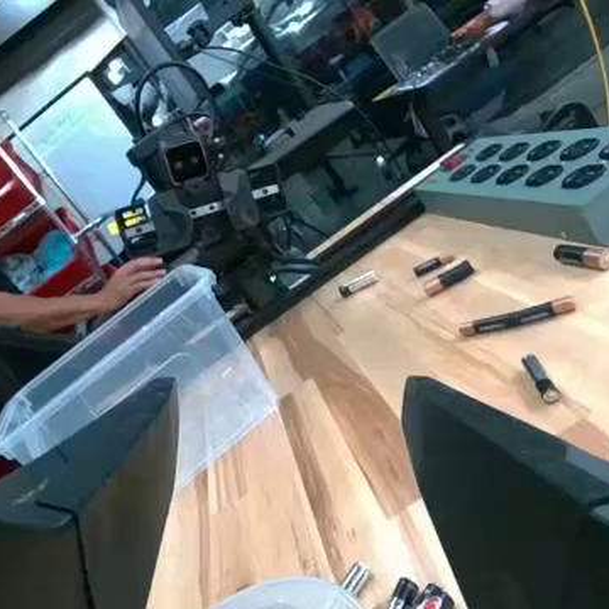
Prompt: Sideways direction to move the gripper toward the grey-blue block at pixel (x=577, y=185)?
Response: right

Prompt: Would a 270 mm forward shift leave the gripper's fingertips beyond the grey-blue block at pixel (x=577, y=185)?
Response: No

